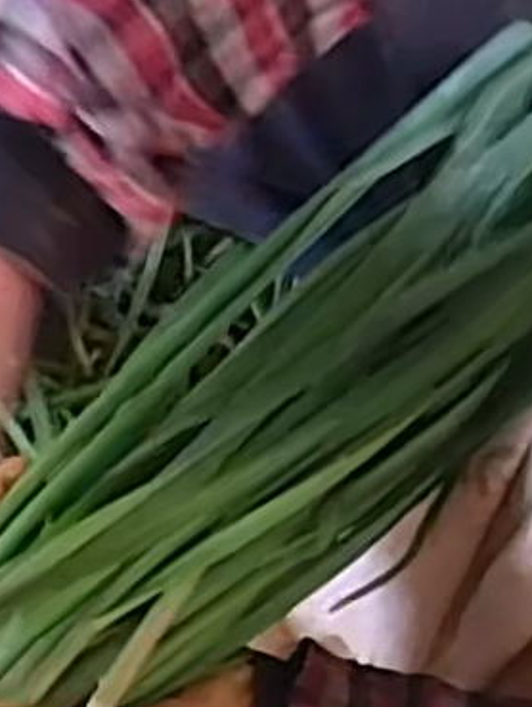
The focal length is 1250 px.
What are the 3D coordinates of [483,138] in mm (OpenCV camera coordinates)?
(76, -75, 454)

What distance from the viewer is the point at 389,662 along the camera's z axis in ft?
1.617

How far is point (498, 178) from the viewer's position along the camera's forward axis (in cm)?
44.8

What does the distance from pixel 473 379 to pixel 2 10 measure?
7.92 inches

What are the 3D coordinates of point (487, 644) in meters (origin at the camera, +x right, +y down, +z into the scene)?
(0.081, 0.106, 0.449)

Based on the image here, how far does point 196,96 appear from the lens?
12.68 inches

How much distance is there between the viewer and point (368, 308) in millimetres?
402

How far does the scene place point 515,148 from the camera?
0.458 meters

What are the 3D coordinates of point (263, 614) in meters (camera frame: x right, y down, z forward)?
(-0.001, 0.082, 0.385)

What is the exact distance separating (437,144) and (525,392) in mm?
91

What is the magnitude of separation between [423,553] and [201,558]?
0.465 ft

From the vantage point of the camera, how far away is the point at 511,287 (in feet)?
1.387

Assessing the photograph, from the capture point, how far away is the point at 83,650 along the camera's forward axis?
1.159 ft

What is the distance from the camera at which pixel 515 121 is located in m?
0.463

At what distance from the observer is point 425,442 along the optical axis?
404 mm
